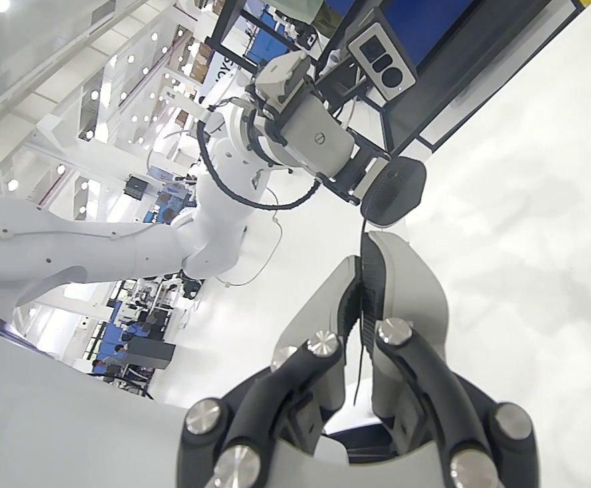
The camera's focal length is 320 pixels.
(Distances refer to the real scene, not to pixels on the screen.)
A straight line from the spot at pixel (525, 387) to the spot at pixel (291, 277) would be 252 centimetres long.
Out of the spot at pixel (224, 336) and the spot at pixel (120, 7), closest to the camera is the spot at pixel (224, 336).
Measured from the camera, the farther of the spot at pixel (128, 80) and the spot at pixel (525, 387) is the spot at pixel (128, 80).
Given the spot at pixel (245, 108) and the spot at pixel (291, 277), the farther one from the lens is the spot at pixel (291, 277).
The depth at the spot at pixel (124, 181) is 568 centimetres.
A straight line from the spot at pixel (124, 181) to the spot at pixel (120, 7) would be 279 centimetres long.
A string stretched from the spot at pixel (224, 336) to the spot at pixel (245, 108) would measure 360 centimetres.
